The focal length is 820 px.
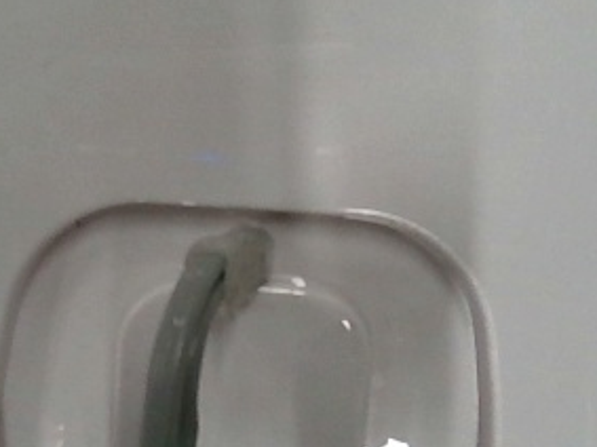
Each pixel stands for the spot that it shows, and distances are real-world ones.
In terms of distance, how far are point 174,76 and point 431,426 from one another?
0.302 feet

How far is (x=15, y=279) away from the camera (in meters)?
0.174

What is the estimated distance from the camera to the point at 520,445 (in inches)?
7.03

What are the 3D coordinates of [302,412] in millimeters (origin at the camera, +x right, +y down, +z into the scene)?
(1, 41, 176)

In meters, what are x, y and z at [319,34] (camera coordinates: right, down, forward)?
(0.004, -0.038, 0.167)

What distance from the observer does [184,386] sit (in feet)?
0.567

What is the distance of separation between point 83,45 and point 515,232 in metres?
0.097

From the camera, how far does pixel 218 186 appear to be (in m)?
0.172

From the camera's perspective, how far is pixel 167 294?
0.575 ft

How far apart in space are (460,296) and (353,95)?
0.047 m

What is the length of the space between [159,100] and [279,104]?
0.082ft

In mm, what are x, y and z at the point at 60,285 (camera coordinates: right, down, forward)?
(-52, 14, 175)

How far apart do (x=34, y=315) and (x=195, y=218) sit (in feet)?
0.138

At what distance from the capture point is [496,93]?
0.553ft

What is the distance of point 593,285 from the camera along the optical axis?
0.175m

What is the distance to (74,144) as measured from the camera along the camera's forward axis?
0.170 meters

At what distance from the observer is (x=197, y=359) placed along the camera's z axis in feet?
0.565

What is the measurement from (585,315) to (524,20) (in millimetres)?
62
